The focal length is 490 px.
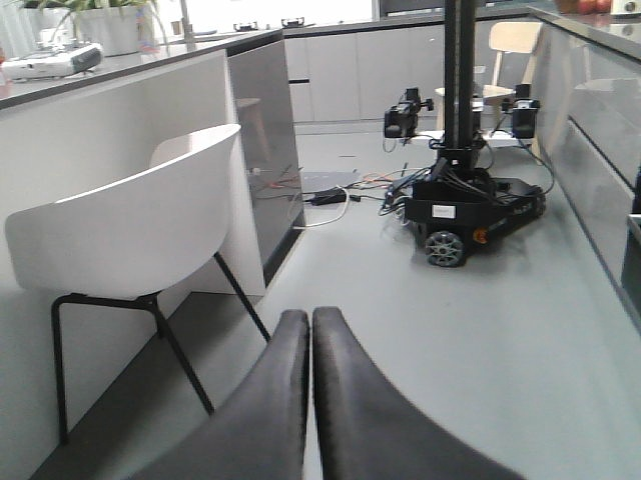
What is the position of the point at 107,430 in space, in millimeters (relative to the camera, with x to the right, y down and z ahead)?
(-552, 579, 1369)

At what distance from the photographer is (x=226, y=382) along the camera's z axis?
4.882ft

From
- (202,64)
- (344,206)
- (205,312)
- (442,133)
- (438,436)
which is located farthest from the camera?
(344,206)

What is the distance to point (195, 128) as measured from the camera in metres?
1.672

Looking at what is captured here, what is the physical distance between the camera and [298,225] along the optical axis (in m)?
2.364

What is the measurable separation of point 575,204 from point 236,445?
7.910 feet

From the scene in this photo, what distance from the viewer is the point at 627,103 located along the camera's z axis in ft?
4.676

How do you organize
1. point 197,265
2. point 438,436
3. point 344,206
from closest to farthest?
point 438,436
point 197,265
point 344,206

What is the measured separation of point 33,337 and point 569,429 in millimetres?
1326

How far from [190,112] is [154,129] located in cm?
16.0

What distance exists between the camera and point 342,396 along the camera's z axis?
7.9cm

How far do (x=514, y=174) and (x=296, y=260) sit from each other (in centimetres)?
149.1

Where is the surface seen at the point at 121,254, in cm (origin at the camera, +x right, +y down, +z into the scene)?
(-38.6, 7.2, 102.6)

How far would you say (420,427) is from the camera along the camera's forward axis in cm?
7.0

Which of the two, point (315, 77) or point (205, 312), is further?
point (315, 77)

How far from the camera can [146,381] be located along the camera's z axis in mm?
1535

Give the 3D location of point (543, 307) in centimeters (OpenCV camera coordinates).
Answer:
(77.3, 29.0, 164.4)

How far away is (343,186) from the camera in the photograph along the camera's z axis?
290.9 cm

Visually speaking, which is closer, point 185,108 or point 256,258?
point 185,108

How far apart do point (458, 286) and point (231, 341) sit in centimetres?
83.5

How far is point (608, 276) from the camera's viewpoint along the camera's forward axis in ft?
5.709

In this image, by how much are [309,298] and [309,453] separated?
67.4 centimetres

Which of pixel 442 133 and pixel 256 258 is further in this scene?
pixel 442 133
